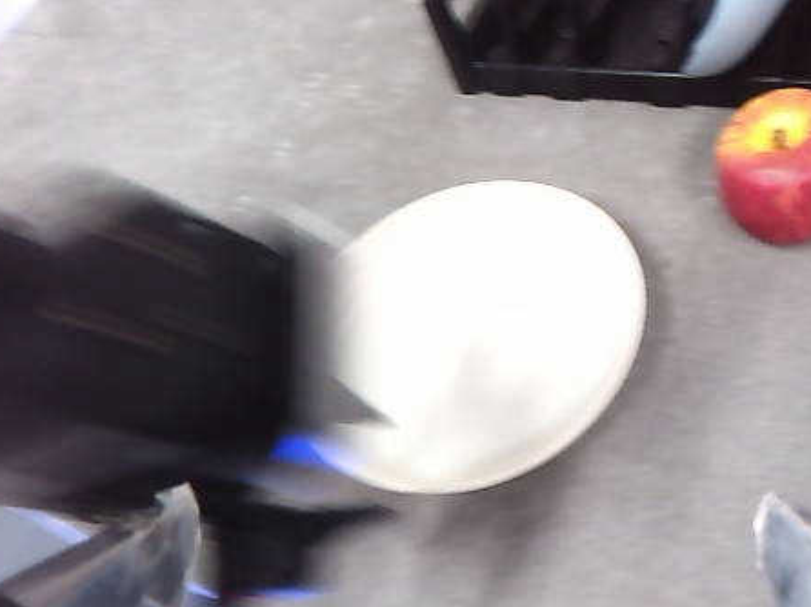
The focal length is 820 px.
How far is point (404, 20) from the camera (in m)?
0.648
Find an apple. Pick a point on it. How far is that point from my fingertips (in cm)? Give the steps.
Where the fingertips would meet: at (483, 517), depth ≈ 13.4 cm
Apple: at (790, 144), depth ≈ 39.5 cm
Ahead = object depth - fingertip depth = 39.5 - 13.4 = 26.1 cm
Right of the fingertips ≈ 14.7 cm
Down from the fingertips ≈ -12.9 cm
Straight-line distance = √(ahead² + right² + down²) = √(26.1² + 14.7² + (-12.9)²) = 32.6 cm
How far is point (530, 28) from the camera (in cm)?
55.8
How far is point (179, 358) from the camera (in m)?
0.189
